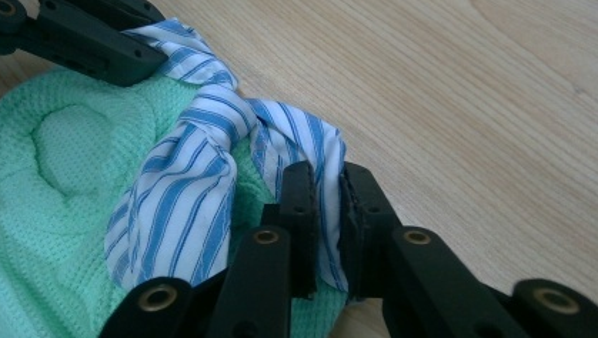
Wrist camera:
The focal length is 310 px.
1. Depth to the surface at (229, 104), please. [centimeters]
9.2 cm
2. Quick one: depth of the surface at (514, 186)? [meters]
0.108 m
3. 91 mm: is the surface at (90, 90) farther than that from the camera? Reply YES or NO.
YES
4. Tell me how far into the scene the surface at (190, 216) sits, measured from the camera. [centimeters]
7.3 cm
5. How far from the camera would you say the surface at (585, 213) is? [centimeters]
10.3 cm
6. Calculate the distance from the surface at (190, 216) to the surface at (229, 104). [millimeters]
36 mm
